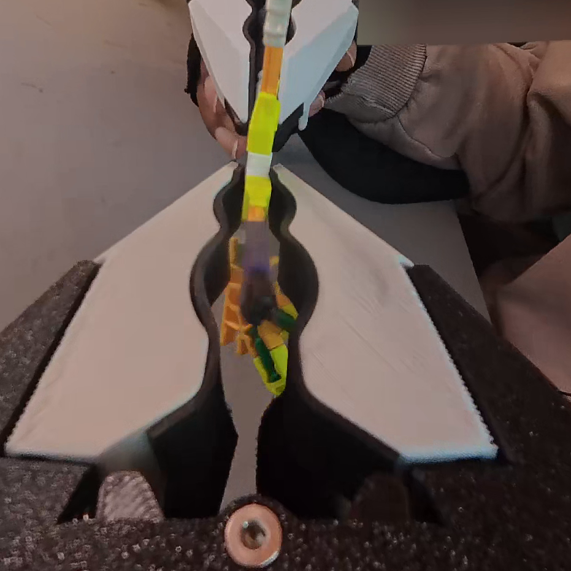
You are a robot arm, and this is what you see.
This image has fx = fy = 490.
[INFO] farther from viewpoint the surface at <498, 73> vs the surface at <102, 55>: The surface at <498, 73>
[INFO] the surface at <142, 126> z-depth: 0.275 meters
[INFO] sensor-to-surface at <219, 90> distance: 0.159 meters
